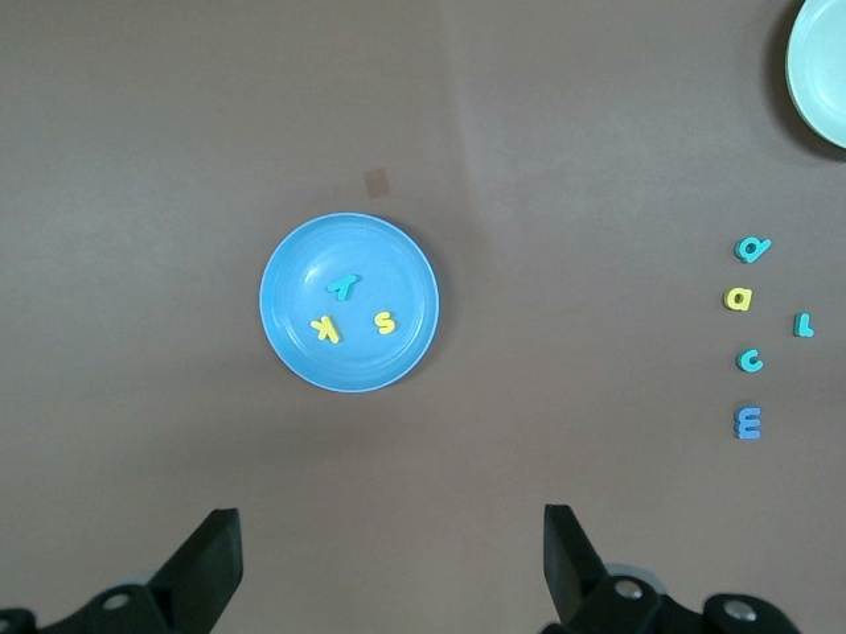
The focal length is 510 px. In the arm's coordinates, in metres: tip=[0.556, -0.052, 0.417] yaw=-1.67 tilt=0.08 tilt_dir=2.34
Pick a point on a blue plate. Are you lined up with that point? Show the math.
Blue plate: pixel (298, 284)
Going straight down, the gripper lands at: (437, 324)
Offset right in the picture ≈ -0.158 m
Offset up in the picture ≈ 0.044 m
Picture right, in the arm's axes = (cos(yaw), sin(yaw)) = (cos(-1.67), sin(-1.67)) = (-0.099, -0.995)
Picture up, in the arm's axes = (-sin(yaw), cos(yaw)) = (0.995, -0.099)
Move = offset right × picture right + offset up × picture up = -0.158 × (-0.099, -0.995) + 0.044 × (0.995, -0.099) = (0.059, 0.153) m
Goal = tip + move = (0.556, -0.052) + (0.059, 0.153) = (0.615, 0.101) m
Length of the move = √(0.059² + 0.153²) = 0.164 m
Lined up (within 0.02 m)? 0.164 ≥ 0.02, so no
